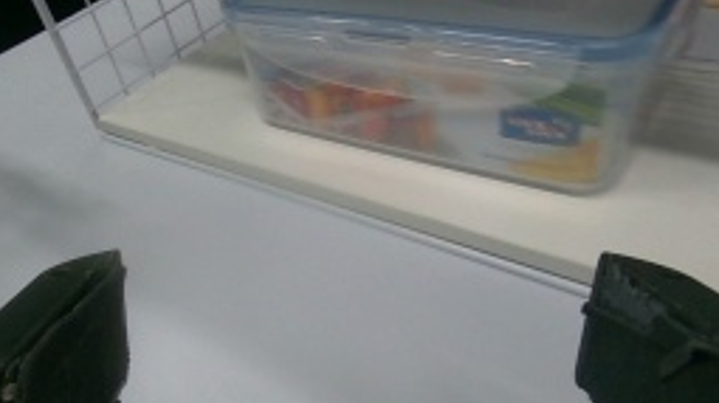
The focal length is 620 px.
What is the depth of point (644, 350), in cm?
8.1
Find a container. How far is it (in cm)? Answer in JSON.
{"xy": [458, 46], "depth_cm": 22.3}
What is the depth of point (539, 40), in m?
0.205
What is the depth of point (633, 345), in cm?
8.4
